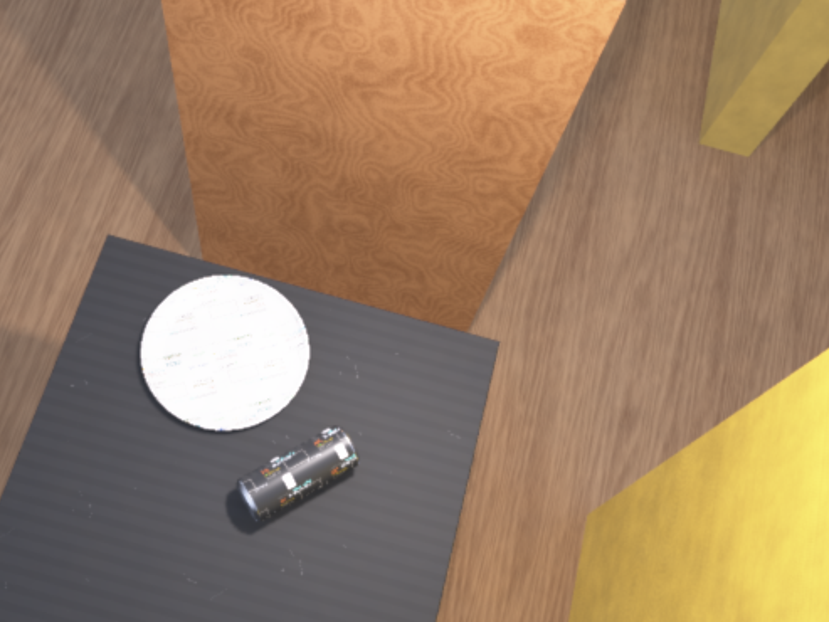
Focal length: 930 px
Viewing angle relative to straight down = 26 deg
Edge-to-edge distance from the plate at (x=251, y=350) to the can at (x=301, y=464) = 2 inches
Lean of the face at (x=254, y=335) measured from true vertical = 90 deg
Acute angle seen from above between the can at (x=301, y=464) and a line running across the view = 33 deg
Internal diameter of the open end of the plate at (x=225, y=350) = 7 inches
